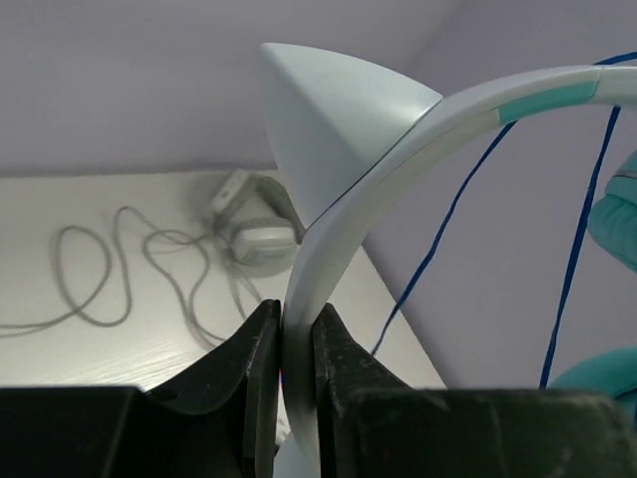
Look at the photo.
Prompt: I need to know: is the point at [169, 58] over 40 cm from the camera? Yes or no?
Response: Yes.

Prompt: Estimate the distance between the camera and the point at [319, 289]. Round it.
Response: 12 cm.

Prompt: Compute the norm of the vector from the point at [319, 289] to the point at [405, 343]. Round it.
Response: 82 cm.

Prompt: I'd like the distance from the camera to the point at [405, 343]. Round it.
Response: 90 cm.

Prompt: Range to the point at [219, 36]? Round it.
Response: 61 cm.

